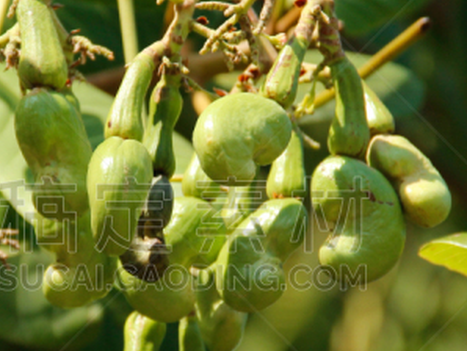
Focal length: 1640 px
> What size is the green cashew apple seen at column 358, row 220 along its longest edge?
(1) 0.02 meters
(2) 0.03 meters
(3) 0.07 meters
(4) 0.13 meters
2
